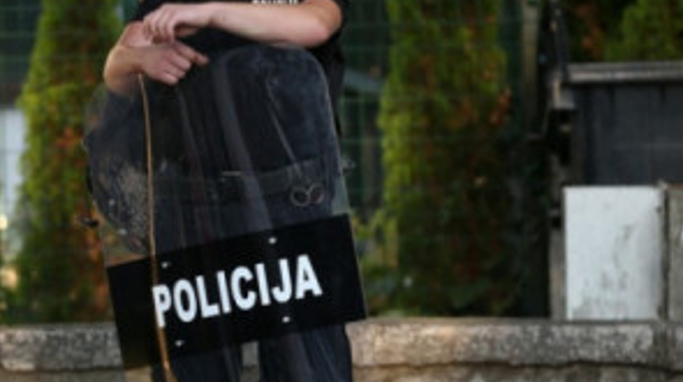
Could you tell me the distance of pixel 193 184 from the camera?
40.4ft

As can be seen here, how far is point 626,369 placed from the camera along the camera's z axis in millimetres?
16589

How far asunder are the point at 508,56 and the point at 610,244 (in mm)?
3021

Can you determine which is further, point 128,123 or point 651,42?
point 651,42

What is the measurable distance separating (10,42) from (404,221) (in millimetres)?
3620

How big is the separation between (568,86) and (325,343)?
262 inches

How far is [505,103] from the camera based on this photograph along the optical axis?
2066cm

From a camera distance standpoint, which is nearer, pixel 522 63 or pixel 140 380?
pixel 140 380

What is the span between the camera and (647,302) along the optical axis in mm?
17914

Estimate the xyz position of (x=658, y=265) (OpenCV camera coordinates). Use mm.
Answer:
(996, 233, 17869)

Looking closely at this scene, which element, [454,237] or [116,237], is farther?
[454,237]

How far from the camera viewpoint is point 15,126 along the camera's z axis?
2167cm

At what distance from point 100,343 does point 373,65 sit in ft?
19.8

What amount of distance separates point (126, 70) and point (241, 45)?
10.7 inches

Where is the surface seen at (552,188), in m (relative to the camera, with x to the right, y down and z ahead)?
(0.75, -0.01, 20.15)

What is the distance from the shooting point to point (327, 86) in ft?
40.4

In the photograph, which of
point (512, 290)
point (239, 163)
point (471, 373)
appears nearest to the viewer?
point (239, 163)

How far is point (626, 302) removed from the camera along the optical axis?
18.0m

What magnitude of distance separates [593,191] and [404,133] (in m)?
2.78

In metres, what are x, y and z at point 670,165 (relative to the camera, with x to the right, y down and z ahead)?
(1.10, -0.09, 19.01)

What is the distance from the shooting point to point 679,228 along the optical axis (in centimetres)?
1756

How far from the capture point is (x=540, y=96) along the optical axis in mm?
20588

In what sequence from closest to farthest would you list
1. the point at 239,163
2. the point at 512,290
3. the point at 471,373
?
the point at 239,163, the point at 471,373, the point at 512,290
